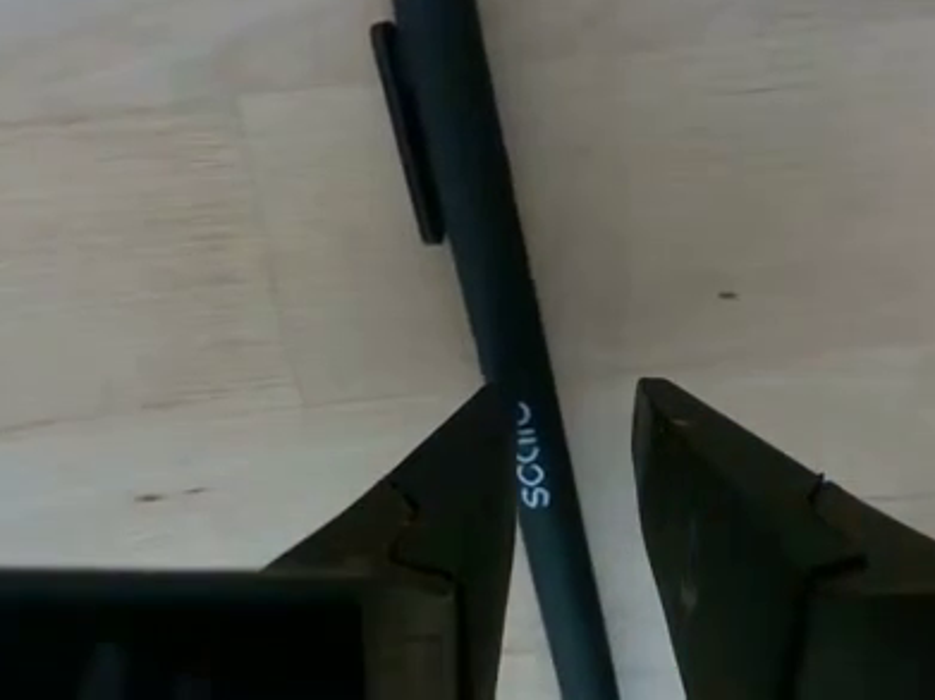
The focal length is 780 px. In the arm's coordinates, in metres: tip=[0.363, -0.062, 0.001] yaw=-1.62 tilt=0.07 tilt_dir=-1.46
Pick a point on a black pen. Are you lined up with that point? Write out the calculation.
Black pen: at (426, 44)
Where the gripper would land: (554, 405)
Error right in the picture: about -0.016 m
Error up in the picture: about 0.050 m
Picture right, in the arm's axes = (cos(yaw), sin(yaw)) = (cos(-1.62), sin(-1.62)) = (-0.049, -0.999)
Picture up, in the arm's axes = (-sin(yaw), cos(yaw)) = (0.999, -0.049)
Move = error right * picture right + error up * picture up = -0.016 * (-0.049, -0.999) + 0.050 * (0.999, -0.049) = (0.051, 0.014) m
Target = tip + move = (0.363, -0.062) + (0.051, 0.014) = (0.414, -0.048) m
Distance to move = sqrt(0.051^2 + 0.014^2) = 0.053 m
Lined up (within 0.02 m)? 0.053 >= 0.02, so no
